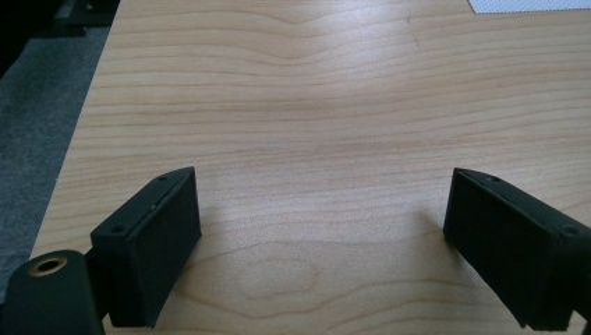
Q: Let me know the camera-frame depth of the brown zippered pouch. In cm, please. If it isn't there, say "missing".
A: missing
